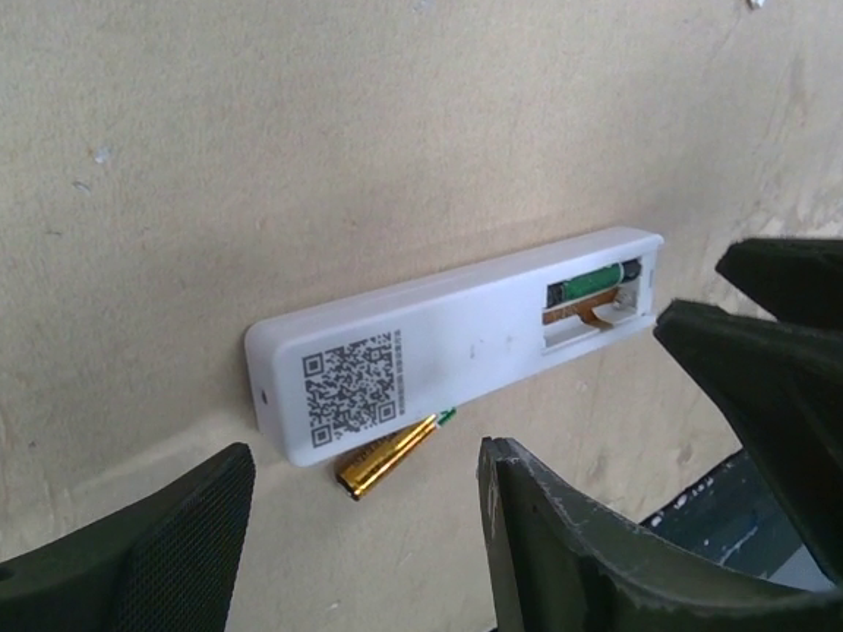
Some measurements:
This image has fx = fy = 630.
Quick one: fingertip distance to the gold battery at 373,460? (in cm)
Around 4.4 cm.

